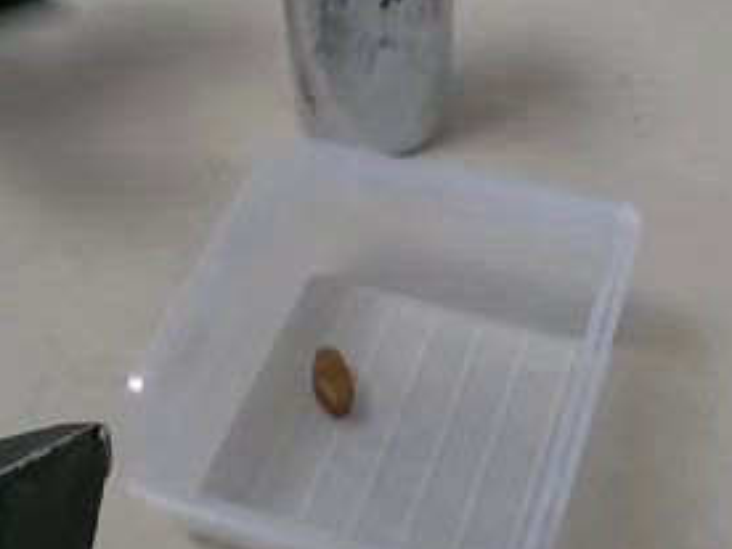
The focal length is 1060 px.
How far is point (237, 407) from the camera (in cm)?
28.3
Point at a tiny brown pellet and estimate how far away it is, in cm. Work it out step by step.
Position in the image: (335, 383)
Edges: (335, 348), (335, 417)
Size in the image = 417 − 348 = 69 px
Real size ≈ 1.9 cm
Distance from the camera = focal length × real size / size in the image = 1060 × 1.9 / 69 = 29.2 cm
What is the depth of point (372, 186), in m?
0.32
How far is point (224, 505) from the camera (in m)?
0.26
